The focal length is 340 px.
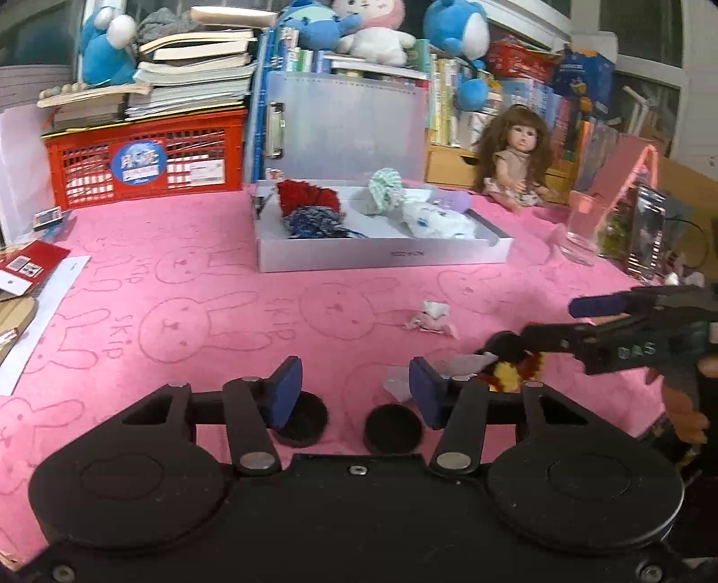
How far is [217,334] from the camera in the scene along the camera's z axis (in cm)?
23.6

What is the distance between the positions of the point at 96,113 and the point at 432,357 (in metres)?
0.63

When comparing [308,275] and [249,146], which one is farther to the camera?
[249,146]

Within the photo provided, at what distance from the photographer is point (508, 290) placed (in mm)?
346

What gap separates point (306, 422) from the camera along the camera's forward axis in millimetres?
174

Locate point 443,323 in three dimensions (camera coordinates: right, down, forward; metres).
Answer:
(0.069, 0.032, 0.262)

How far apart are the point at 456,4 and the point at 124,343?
86.9 centimetres

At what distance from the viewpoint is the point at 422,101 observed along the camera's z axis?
1.974ft

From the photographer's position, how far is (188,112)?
0.44 meters

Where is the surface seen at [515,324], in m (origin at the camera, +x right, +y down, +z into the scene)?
(0.150, 0.039, 0.292)

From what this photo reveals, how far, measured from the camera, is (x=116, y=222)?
39.8 centimetres

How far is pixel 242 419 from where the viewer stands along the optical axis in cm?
7.4

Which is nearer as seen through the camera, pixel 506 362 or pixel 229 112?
pixel 506 362

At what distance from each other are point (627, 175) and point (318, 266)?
566mm

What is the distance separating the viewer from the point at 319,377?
21.6 cm

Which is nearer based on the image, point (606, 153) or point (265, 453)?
point (265, 453)

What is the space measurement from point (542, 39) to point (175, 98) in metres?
1.08
